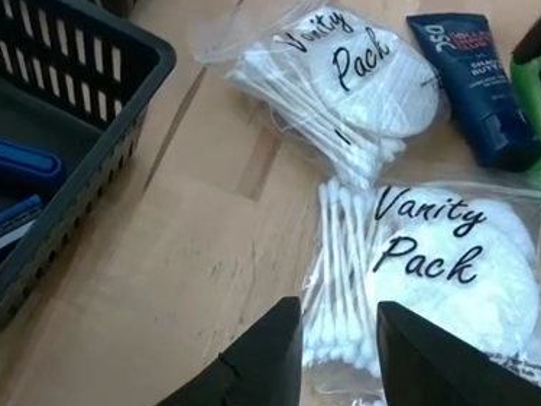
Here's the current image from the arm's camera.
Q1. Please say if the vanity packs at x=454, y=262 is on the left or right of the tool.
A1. right

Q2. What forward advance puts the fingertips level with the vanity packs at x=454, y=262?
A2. 5.6 centimetres

